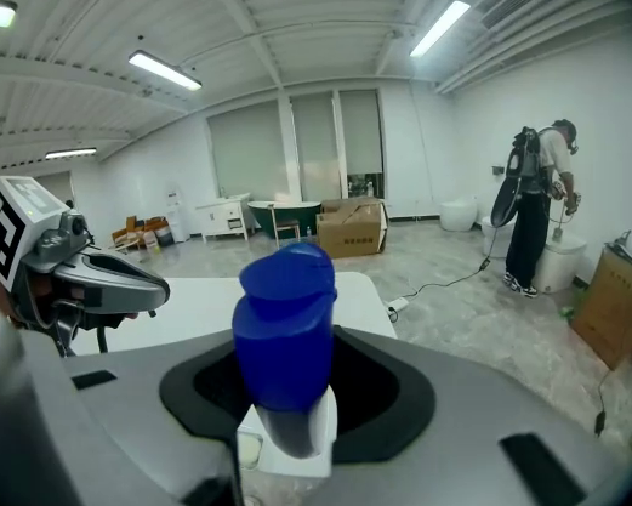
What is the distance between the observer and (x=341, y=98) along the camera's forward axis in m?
2.775

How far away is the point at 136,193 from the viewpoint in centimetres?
341.8

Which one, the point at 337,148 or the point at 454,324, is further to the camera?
the point at 337,148

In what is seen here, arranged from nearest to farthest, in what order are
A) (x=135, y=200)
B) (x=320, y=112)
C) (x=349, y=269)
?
(x=349, y=269) → (x=320, y=112) → (x=135, y=200)

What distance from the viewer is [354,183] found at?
346.3 cm

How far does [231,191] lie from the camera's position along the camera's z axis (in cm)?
355.1

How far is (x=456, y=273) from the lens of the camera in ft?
5.697

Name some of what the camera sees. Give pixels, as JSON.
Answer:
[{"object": "bottle", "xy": [284, 325]}]

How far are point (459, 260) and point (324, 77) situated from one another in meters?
3.582

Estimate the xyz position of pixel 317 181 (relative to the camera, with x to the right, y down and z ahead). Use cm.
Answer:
(3.5, -141.7, 346.0)

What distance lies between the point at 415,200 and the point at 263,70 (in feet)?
12.113

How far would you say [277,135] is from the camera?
3076 millimetres

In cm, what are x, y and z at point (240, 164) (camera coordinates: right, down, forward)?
(-154.2, -182.0, 332.5)

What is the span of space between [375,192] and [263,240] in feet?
7.888

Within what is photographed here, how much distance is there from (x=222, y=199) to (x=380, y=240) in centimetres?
302.4

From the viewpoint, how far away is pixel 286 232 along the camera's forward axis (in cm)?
316.7

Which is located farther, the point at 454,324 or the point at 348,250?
the point at 348,250

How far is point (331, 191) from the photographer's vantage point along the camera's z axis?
3.523 meters
